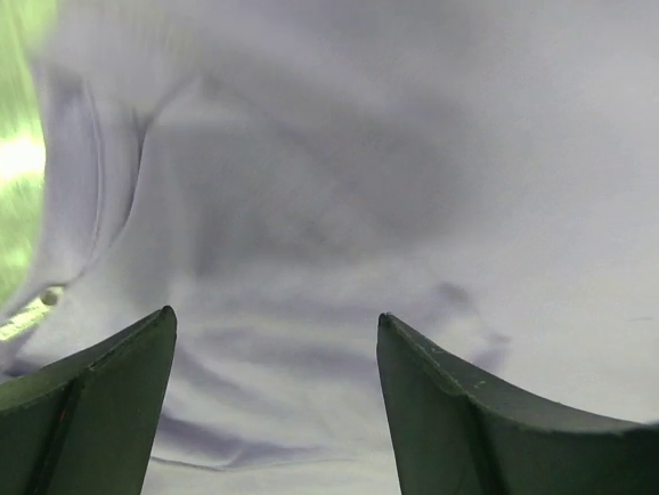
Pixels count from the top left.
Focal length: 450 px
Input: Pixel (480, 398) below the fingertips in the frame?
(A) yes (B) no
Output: A
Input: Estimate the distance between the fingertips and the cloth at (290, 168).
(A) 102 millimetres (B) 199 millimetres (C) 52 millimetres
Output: C
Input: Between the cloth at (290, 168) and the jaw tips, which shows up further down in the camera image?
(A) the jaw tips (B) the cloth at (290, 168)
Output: A
